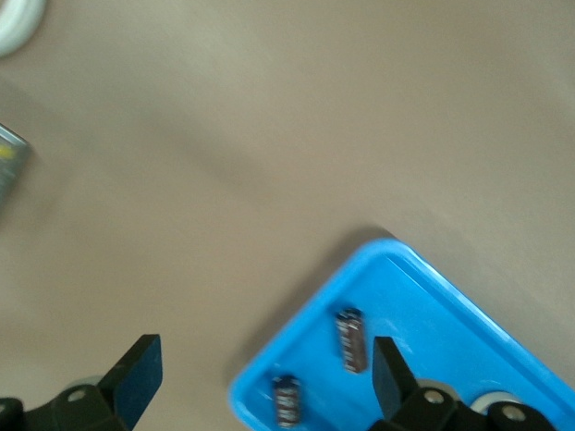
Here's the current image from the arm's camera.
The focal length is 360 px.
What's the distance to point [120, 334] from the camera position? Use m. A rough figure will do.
Roughly 0.41 m

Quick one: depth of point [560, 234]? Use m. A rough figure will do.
Roughly 0.35 m

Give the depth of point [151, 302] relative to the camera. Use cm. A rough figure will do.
Roughly 40 cm

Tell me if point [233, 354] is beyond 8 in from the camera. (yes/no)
Yes

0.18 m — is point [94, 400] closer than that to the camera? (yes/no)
Yes

